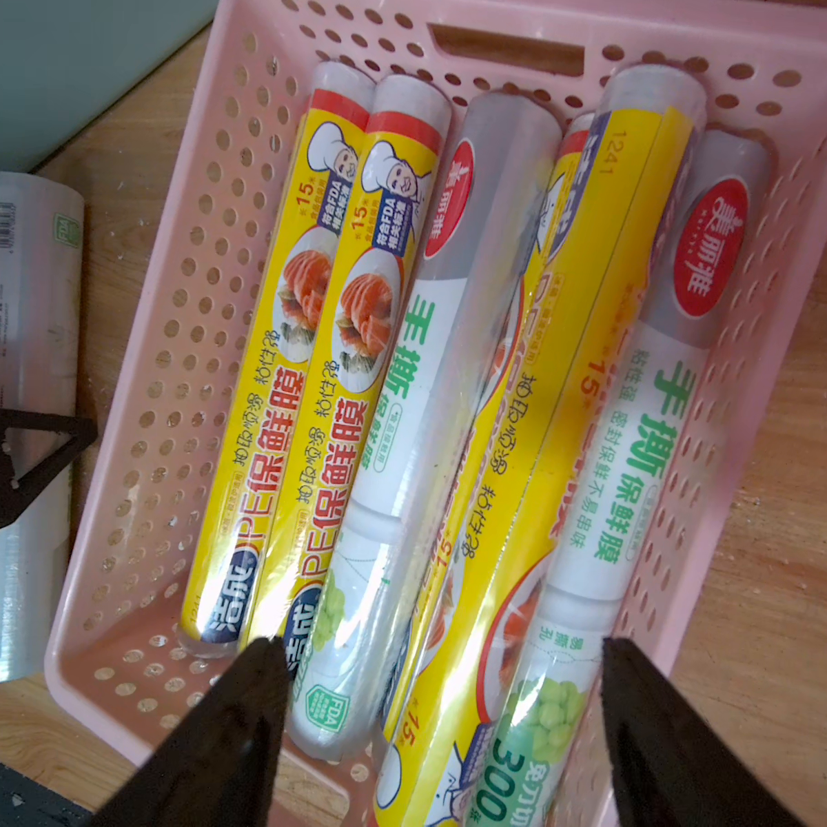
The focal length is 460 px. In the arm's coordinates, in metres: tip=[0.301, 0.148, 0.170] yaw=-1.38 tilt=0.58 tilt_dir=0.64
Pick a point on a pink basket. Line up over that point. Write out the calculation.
Pink basket: pixel (790, 67)
Where the gripper would land: (514, 562)
Error right in the image ≈ 0.093 m
Error up in the image ≈ 0.160 m
Image right, in the arm's axes = (cos(yaw), sin(yaw)) = (cos(-1.38), sin(-1.38)) = (0.190, -0.982)
Image up, in the arm's axes = (-sin(yaw), cos(yaw)) = (0.982, 0.190)
Move = error right × image right + error up × image up = 0.093 × (0.190, -0.982) + 0.160 × (0.982, 0.190) = (0.175, -0.061) m
Target = tip + move = (0.301, 0.148) + (0.175, -0.061) = (0.476, 0.087) m
Length of the move = √(0.175² + (-0.061)²) = 0.185 m
Lined up before the move (within 0.02 m)? 0.185 ≥ 0.02, so no
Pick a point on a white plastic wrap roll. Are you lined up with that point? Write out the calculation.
White plastic wrap roll: pixel (36, 211)
Where the gripper would land: (514, 562)
Error right in the image ≈ -0.326 m
Error up in the image ≈ 0.180 m
Image right, in the arm's axes = (cos(yaw), sin(yaw)) = (cos(-1.38), sin(-1.38)) = (0.190, -0.982)
Image up, in the arm's axes = (-sin(yaw), cos(yaw)) = (0.982, 0.190)
Move = error right × image right + error up × image up = -0.326 × (0.190, -0.982) + 0.180 × (0.982, 0.190) = (0.115, 0.354) m
Target = tip + move = (0.301, 0.148) + (0.115, 0.354) = (0.416, 0.502) m
Length of the move = √(0.115² + 0.354²) = 0.372 m
Lined up (within 0.02 m)? 0.372 ≥ 0.02, so no
